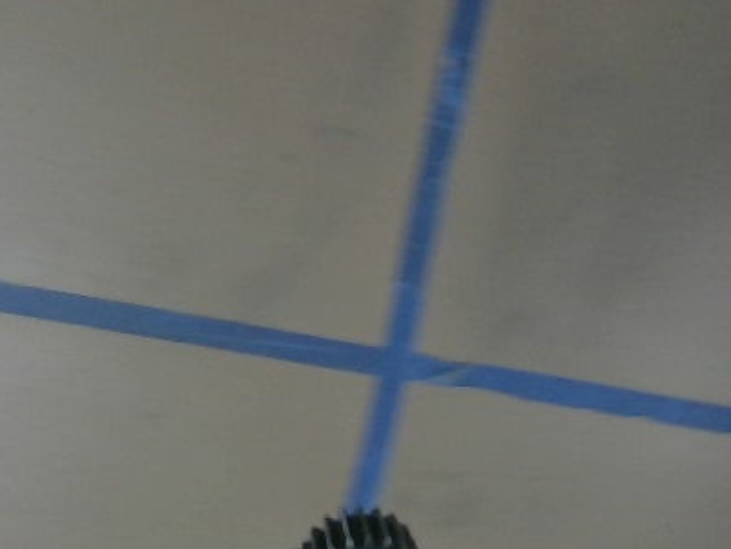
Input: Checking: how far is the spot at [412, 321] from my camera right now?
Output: 10.7 in
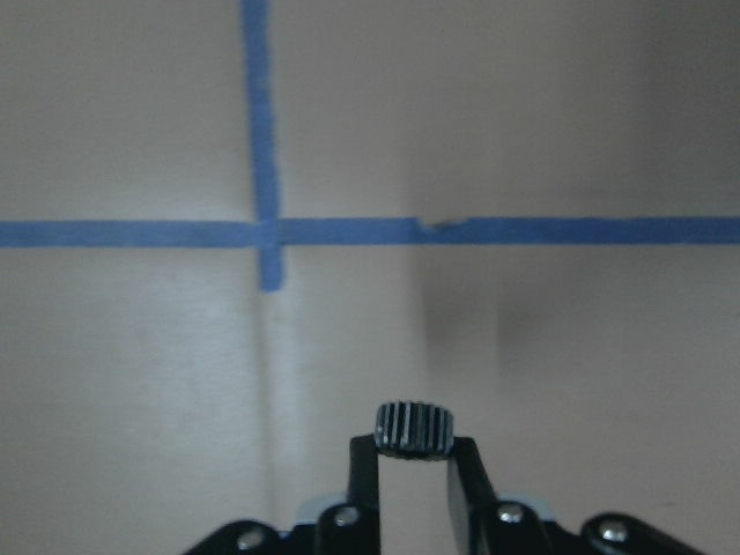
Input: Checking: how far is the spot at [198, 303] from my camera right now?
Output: 8.0 in
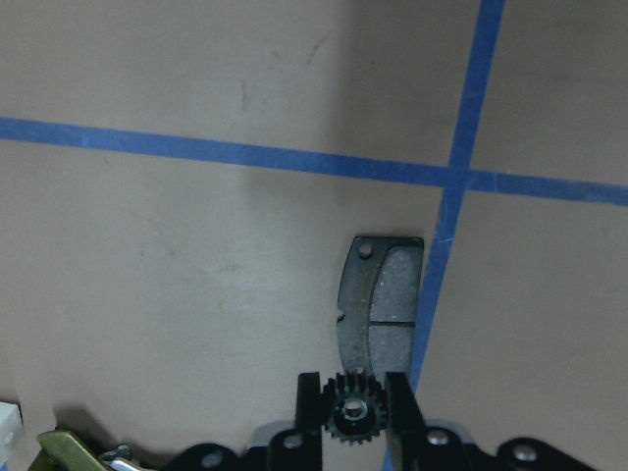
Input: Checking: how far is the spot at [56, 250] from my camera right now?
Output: 8.9 in
